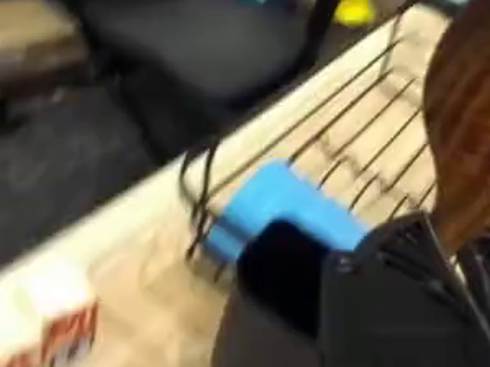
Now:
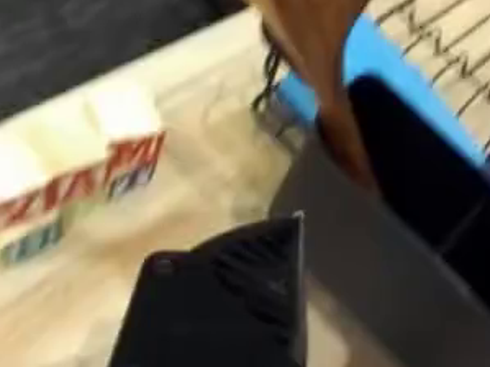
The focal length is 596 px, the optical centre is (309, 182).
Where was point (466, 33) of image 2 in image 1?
[381, 149]
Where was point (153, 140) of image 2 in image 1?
[87, 310]
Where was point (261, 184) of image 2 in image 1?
[204, 330]
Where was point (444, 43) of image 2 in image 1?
[361, 163]
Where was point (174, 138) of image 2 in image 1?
[114, 300]
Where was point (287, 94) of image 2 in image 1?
[214, 241]
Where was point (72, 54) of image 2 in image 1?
[19, 217]
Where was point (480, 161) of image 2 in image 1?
hidden
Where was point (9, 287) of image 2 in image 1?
out of view
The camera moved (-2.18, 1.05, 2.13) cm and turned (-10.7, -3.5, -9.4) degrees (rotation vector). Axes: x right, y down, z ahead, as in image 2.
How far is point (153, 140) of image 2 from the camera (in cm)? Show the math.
In image 1: (87, 310)
Lens distortion: small
Without the rotation = (87, 310) rotated by (10.7, 3.5, 9.4) degrees = (123, 162)
Shift in x = 123 − 153 = -30 px
Pixels from centre = 123 − 309 = -186 px
Depth = (focal length × move right − pixels from centre × move ahead) / shift = (596 × (-2.18) − (-186) × 2.13) / (-30) = (-1299.28 − (-396.18)) / (-30) = -903.1 / (-30) = 30.1 cm
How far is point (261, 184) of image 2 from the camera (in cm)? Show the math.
In image 1: (204, 330)
Lens distortion: small
Without the rotation = (204, 330) rotated by (10.7, 3.5, 9.4) degrees = (230, 200)
Shift in x = 230 − 261 = -31 px
Pixels from centre = 230 − 309 = -79 px
Depth = (focal length × move right − pixels from centre × move ahead) / shift = (596 × (-2.18) − (-79) × 2.13) / (-31) = (-1299.28 − (-168.27)) / (-31) = -1131.01 / (-31) = 36.5 cm
